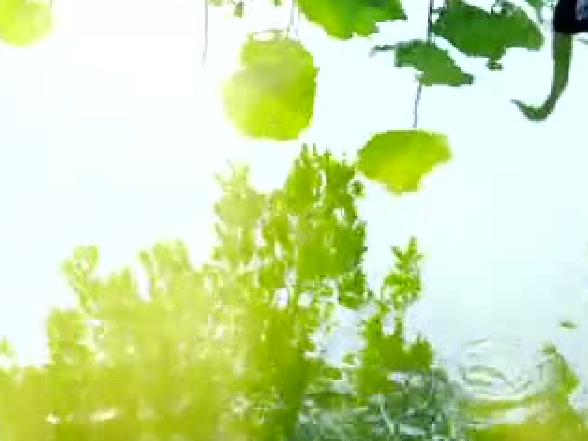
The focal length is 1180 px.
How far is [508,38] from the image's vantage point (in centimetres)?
622

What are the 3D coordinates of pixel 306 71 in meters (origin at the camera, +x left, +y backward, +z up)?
(-0.06, -5.57, 0.70)

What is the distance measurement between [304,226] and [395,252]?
36 centimetres

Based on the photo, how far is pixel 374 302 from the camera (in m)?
4.09

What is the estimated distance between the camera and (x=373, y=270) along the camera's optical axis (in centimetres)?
426

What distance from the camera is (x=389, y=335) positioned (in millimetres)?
3922

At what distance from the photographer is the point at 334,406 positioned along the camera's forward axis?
359 cm

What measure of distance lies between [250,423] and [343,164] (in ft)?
5.31

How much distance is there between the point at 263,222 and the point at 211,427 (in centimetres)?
113

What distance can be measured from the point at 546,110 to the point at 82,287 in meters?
2.51

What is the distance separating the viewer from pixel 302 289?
4.12 m

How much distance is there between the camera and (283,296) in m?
4.08

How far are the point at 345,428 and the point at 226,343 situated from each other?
0.55 metres

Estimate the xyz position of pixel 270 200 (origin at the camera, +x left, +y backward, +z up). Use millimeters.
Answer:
(91, -4593, 80)

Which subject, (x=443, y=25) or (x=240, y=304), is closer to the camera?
(x=240, y=304)

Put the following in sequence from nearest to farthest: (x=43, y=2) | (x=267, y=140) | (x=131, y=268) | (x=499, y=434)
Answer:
(x=499, y=434) < (x=131, y=268) < (x=267, y=140) < (x=43, y=2)

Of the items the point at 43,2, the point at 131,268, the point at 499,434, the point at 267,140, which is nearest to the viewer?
the point at 499,434

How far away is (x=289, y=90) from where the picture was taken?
5.39 meters

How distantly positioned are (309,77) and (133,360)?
7.21 feet

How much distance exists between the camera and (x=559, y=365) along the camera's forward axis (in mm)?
3811

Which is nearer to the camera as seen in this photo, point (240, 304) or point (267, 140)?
point (240, 304)

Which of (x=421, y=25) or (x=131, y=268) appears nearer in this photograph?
(x=131, y=268)

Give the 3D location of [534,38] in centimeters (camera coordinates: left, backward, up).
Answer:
(-128, -626, 97)
